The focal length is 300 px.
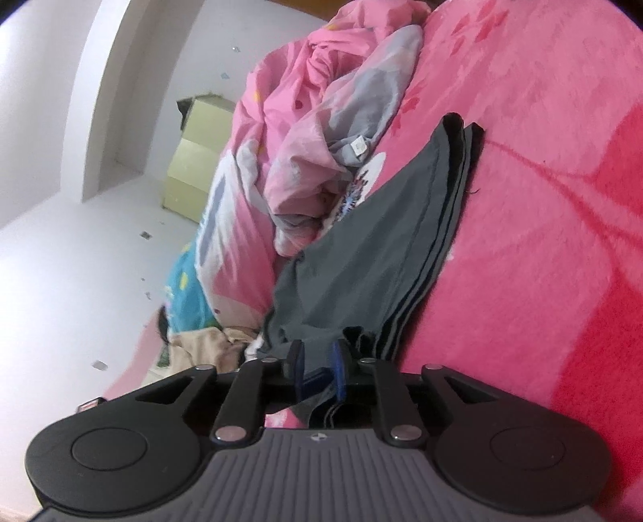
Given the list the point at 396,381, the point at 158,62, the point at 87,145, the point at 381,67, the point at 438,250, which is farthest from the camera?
the point at 158,62

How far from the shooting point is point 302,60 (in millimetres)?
750

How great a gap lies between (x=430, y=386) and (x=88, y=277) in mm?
2103

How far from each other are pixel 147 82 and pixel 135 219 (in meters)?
1.365

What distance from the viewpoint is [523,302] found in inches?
2.99

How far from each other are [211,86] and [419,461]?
282.9 cm

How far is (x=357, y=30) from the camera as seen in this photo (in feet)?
2.143

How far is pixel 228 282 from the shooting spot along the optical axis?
76.9cm

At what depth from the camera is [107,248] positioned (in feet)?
5.797

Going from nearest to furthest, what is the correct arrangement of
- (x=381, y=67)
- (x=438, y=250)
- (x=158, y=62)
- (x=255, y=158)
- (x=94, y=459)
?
(x=94, y=459), (x=438, y=250), (x=381, y=67), (x=255, y=158), (x=158, y=62)

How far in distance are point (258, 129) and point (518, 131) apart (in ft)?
2.487

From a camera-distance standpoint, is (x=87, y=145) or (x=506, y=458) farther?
(x=87, y=145)

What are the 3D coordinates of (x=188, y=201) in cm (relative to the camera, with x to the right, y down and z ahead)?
(-109.3, -62.9, 229.2)

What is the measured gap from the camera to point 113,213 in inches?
79.87

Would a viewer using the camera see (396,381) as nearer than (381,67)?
Yes

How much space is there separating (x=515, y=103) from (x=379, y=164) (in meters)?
0.310

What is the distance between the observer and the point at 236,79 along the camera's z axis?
2.071m

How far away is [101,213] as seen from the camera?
6.423 ft

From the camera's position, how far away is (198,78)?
81.36 inches

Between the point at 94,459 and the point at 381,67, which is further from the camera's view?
the point at 381,67

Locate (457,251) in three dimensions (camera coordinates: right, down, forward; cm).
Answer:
(6.3, -1.2, 12.7)

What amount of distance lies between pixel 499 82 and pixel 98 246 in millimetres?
2342

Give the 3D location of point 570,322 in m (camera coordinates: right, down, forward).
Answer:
(0.064, 0.012, 0.056)
